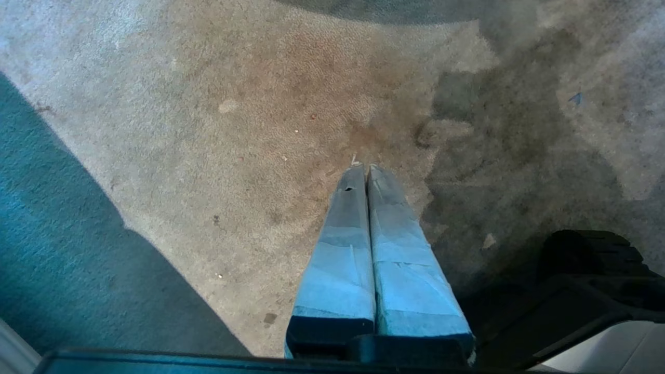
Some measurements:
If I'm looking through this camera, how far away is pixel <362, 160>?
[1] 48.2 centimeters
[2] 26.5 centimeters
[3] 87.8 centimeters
1
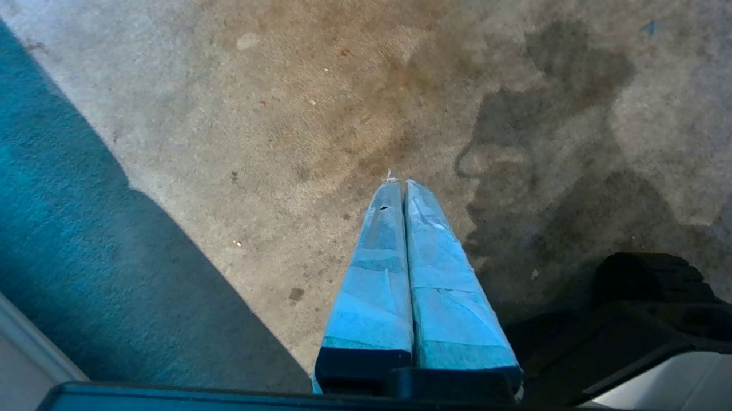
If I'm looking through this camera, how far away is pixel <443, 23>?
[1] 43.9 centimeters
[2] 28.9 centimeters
1
